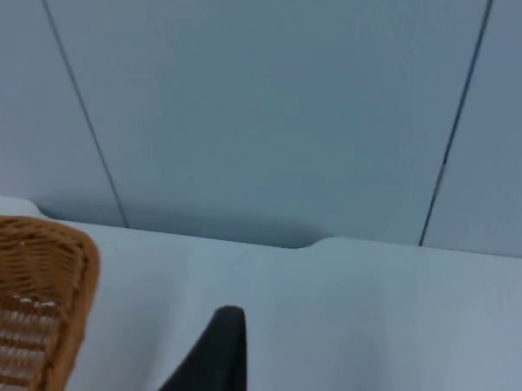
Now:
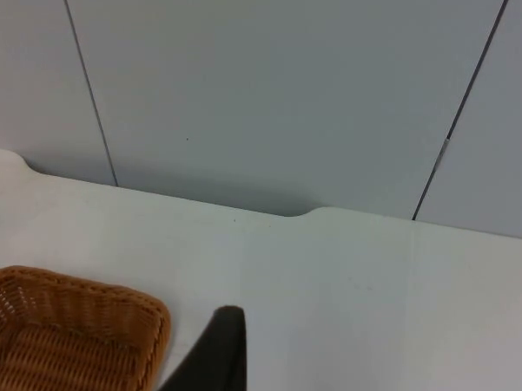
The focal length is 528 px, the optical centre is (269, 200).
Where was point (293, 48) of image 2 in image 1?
[283, 86]
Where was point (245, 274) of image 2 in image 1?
[252, 308]
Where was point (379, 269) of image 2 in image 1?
[388, 297]
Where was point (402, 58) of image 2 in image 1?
[390, 89]
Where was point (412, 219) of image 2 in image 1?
[419, 245]
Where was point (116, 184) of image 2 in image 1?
[127, 225]
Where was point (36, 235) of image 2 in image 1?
hidden
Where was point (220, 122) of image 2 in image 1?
[220, 160]
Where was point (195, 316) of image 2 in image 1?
hidden
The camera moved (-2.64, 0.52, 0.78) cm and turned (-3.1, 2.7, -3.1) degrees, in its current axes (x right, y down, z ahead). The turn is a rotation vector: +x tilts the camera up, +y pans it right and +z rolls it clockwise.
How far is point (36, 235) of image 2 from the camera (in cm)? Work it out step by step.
Match in image 1: hidden, so can't triangulate
Depth: about 64.7 cm
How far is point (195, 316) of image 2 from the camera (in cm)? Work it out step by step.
Match in image 1: hidden, so can't triangulate
Depth: about 58.3 cm
